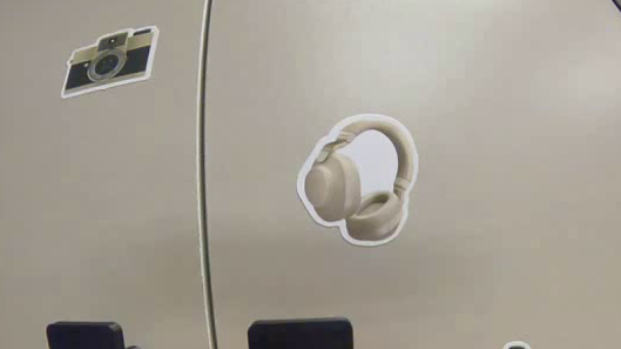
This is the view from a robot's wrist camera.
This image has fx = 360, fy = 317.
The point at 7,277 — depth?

approximately 118 millimeters

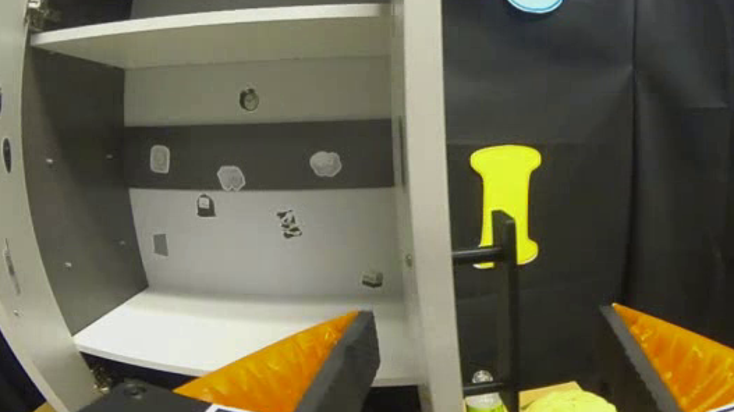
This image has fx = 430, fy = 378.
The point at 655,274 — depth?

approximately 751 millimeters

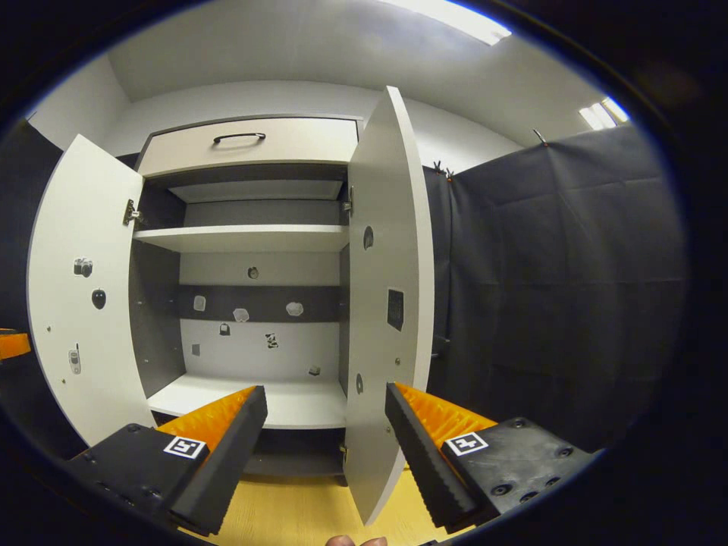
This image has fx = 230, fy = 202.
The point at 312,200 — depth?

approximately 611 millimeters

